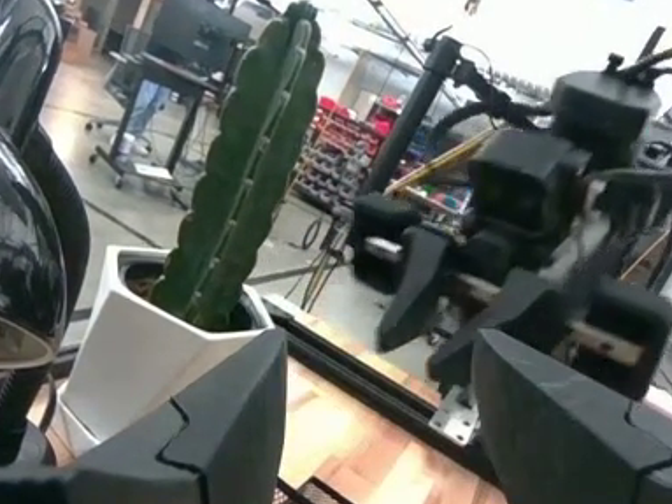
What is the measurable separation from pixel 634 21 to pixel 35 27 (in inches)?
157.17

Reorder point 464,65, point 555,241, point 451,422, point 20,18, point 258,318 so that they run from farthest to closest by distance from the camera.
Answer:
point 464,65 → point 451,422 → point 258,318 → point 555,241 → point 20,18

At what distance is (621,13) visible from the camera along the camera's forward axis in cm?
347.8

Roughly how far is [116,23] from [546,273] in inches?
190.28

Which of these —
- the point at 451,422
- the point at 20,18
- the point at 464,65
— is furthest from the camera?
the point at 464,65

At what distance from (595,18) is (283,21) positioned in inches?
149.30

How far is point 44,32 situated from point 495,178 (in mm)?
226

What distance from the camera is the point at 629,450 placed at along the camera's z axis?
0.062 meters

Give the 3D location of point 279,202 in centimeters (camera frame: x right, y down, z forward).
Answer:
(-4.3, -3.7, 43.1)

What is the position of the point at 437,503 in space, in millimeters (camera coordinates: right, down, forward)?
(103, 254, 573)

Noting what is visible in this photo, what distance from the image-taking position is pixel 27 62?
22.1 cm

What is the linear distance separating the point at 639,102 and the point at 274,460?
31.7cm

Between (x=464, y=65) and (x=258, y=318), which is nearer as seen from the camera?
(x=258, y=318)

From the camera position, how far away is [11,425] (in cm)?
35.2

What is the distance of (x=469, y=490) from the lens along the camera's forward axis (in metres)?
0.622

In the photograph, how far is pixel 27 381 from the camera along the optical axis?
0.346 metres

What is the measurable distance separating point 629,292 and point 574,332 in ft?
0.109

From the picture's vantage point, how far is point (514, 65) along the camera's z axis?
3.715 meters

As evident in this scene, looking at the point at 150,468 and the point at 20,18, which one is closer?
the point at 150,468

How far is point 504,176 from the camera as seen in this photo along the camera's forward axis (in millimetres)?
306

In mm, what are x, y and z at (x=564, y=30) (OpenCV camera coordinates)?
(1449, -1407, 3618)

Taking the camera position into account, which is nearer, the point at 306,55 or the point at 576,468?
the point at 576,468

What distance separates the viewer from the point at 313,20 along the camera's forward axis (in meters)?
0.388
